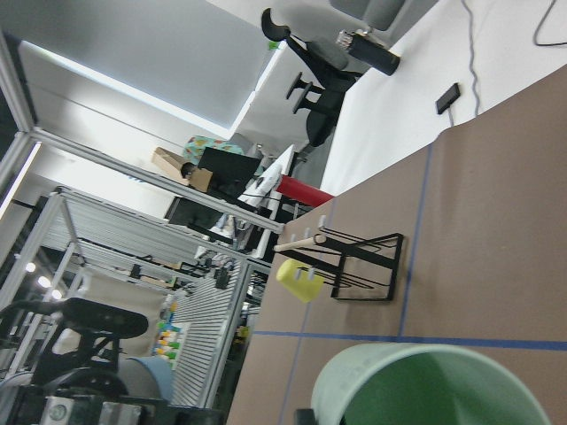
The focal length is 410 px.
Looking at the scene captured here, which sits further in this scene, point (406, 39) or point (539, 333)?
point (406, 39)

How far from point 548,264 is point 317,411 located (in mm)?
402

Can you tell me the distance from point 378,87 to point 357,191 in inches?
19.19

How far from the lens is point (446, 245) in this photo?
2.084 feet

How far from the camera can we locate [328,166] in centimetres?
141.2

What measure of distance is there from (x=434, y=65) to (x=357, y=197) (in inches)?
16.38

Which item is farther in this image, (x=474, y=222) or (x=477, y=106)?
(x=477, y=106)

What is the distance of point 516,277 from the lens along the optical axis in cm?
50.9

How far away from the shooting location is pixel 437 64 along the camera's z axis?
3.401 feet

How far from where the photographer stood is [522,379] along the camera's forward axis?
457mm

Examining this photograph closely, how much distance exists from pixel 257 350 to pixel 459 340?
69.0 centimetres

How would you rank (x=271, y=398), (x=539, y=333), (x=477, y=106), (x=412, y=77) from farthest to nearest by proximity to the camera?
(x=412, y=77) > (x=271, y=398) > (x=477, y=106) > (x=539, y=333)

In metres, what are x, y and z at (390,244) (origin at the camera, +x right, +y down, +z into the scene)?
(0.197, 0.063, 0.764)

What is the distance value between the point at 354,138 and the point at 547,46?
625 mm

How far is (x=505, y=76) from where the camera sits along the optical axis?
804 mm

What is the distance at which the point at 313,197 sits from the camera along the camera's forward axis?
1.279m

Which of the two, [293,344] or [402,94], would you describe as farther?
[402,94]

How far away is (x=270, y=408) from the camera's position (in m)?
0.948

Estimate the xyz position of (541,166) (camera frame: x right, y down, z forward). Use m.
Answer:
(0.335, -0.058, 0.532)

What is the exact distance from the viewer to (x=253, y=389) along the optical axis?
106.8 centimetres

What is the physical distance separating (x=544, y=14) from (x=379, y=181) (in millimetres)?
435

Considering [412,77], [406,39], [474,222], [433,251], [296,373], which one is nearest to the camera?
[474,222]

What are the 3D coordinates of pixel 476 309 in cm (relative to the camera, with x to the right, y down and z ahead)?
(25.5, 13.1, 54.6)
